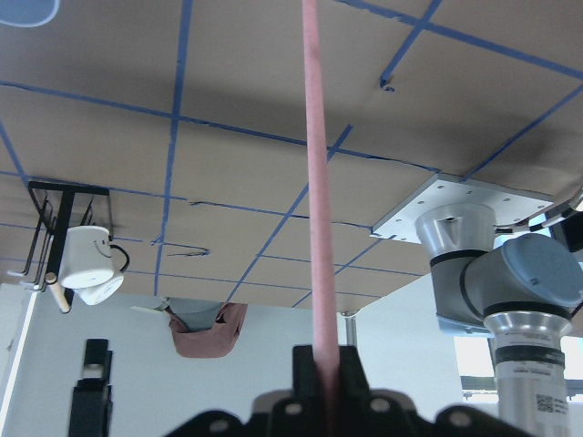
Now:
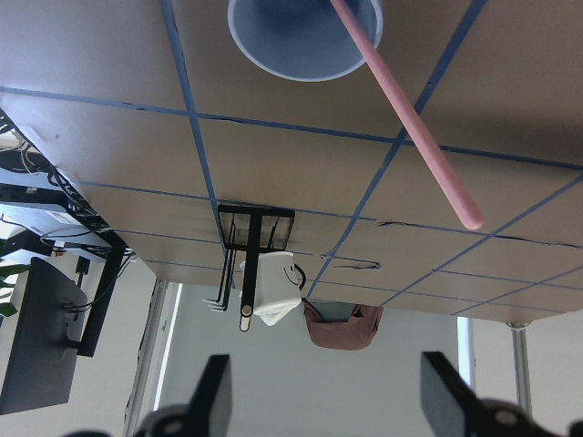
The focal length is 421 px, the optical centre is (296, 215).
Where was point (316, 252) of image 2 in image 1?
[145, 238]
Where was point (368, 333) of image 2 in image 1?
[230, 338]
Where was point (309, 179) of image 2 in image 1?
[110, 154]
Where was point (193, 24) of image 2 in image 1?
out of view
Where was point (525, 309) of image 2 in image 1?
[350, 296]
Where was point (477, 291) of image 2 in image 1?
[303, 278]
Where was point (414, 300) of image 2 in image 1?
[255, 292]
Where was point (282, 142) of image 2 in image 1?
[73, 113]
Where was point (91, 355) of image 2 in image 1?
out of view
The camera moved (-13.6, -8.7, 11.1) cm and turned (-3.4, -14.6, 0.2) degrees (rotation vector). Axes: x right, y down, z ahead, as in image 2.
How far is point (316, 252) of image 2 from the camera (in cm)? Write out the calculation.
Match in image 1: (145, 238)
Lens distortion: small
Corrected for the turn = (145, 238) rotated by (3.4, 14.6, -0.2) degrees = (258, 213)
Shift in x = 258 - 316 = -58 px
Pixels from centre = 258 - 296 = -38 px
Depth = (focal length · move right - pixels from centre · move ahead) / shift = (421 · (-13.6) - (-38) · 11.1) / (-58) = (-5725.6 - (-421.8)) / (-58) = -5303.8 / (-58) = 91.4 cm
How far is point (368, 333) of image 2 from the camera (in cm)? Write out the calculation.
Match in image 1: (230, 338)
Lens distortion: small
Corrected for the turn = (230, 338) rotated by (3.4, 14.6, -0.2) degrees = (339, 310)
Shift in x = 339 - 368 = -29 px
Pixels from centre = 339 - 296 = 43 px
Depth = (focal length · move right - pixels from centre · move ahead) / shift = (421 · (-13.6) - 43 · 11.1) / (-29) = (-5725.6 - 477.3) / (-29) = -6202.9 / (-29) = 213.9 cm
